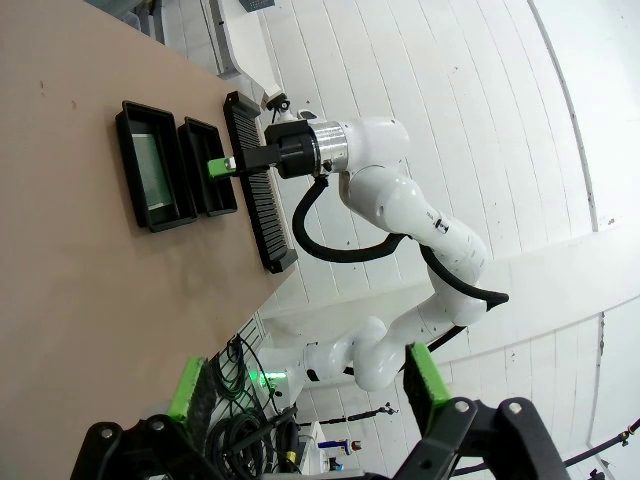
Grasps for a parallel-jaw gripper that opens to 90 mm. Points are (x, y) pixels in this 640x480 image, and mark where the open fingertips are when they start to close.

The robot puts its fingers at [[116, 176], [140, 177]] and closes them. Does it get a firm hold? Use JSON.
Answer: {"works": true}

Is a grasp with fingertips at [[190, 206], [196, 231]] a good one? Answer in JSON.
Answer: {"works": false, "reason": "misses"}

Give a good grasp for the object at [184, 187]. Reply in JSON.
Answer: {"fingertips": [[165, 211], [173, 240]]}

